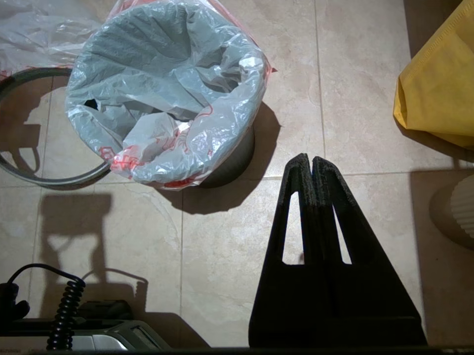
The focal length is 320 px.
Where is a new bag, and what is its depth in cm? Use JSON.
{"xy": [166, 98], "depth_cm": 54.9}
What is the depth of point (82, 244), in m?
0.652
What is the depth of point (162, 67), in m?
0.538
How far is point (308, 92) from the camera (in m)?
0.707
